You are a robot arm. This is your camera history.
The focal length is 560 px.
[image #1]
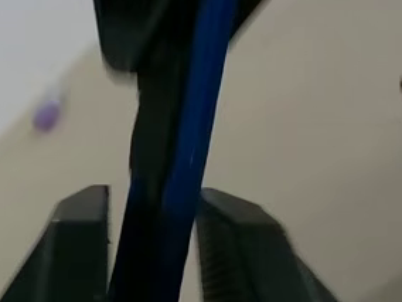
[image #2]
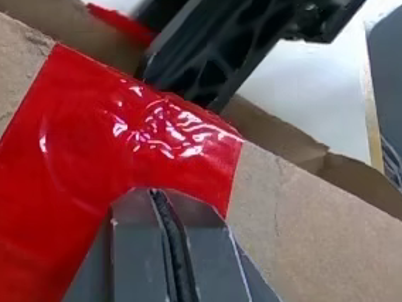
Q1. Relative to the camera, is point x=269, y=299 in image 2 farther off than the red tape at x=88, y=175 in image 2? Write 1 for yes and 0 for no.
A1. 0

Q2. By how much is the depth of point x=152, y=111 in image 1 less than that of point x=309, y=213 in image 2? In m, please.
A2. 0.04

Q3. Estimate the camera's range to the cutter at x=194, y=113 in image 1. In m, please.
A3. 0.09

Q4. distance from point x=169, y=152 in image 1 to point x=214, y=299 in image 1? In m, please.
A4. 0.02

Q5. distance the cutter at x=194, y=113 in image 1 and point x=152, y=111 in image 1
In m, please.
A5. 0.01

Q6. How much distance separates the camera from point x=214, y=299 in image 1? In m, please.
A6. 0.08

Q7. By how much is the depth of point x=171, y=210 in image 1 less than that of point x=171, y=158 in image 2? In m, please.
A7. 0.03

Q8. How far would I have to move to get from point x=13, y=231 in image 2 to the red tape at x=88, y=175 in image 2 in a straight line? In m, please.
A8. 0.02

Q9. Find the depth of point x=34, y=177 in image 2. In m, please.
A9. 0.10

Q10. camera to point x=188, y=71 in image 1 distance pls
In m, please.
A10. 0.09

